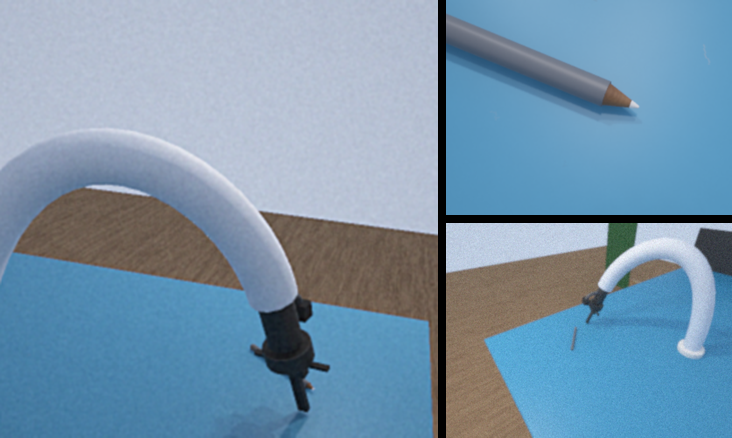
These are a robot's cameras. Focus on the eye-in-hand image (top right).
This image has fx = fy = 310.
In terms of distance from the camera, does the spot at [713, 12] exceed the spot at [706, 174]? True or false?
true
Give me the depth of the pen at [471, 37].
4.8 inches
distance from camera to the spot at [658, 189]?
4.4 inches
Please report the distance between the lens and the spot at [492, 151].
4.7 inches
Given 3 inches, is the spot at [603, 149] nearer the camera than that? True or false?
false
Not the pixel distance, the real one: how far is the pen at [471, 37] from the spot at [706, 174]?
3.9 inches
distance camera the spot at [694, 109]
4.8 inches
